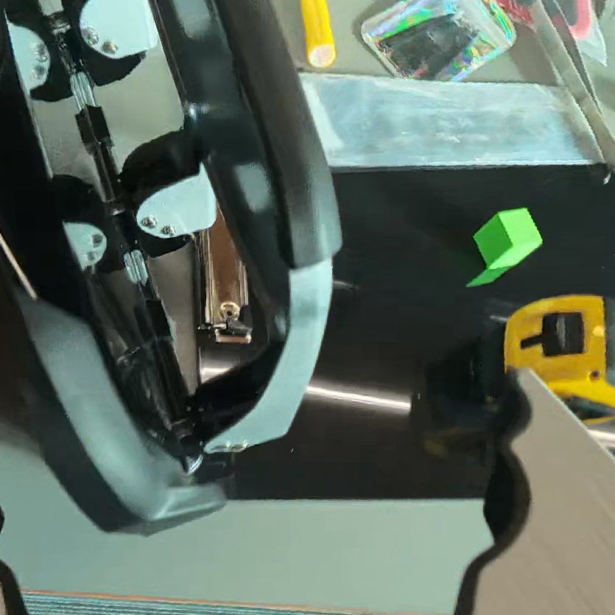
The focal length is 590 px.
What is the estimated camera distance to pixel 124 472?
0.477 feet

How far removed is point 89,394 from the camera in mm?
136

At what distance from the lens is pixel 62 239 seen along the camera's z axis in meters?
0.14

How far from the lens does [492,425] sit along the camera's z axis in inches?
14.29

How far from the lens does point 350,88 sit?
448 mm

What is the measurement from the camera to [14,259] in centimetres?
12.8
